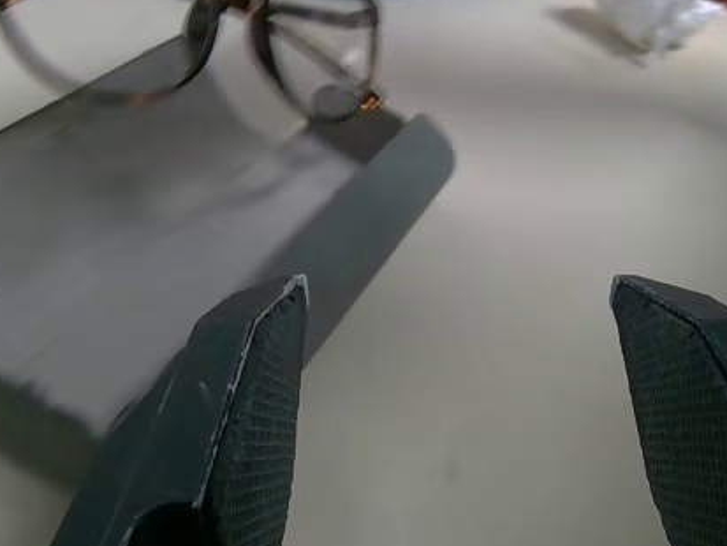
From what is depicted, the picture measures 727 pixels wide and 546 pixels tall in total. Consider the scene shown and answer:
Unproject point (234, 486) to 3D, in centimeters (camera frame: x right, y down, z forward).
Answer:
(-1.2, 2.0, 6.7)

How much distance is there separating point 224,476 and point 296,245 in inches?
4.71

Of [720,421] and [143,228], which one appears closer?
[720,421]

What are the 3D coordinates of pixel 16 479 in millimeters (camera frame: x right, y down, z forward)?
(-78, 46, 162)

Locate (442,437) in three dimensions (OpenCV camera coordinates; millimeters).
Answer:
(20, 41, 177)

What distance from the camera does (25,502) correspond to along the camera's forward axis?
158mm

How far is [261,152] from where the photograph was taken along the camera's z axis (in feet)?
0.869

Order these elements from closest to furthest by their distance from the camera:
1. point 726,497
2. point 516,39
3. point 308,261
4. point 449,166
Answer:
1. point 726,497
2. point 308,261
3. point 449,166
4. point 516,39

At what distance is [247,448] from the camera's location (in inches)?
2.80

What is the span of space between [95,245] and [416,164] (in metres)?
0.104

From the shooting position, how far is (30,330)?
0.642 ft

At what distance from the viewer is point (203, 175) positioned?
0.252m

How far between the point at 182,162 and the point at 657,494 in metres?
0.209

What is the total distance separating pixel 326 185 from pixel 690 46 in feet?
0.845

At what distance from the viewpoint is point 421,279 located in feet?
0.729

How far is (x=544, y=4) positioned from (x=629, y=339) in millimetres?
365

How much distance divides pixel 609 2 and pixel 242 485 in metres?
0.379

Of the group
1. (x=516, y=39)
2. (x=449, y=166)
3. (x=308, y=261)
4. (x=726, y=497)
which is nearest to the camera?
(x=726, y=497)

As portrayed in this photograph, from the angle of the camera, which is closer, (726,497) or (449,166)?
(726,497)

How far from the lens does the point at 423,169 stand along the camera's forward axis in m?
0.223

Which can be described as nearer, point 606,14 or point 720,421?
point 720,421

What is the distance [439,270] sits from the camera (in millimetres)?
225

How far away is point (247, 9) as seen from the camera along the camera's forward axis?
182 millimetres
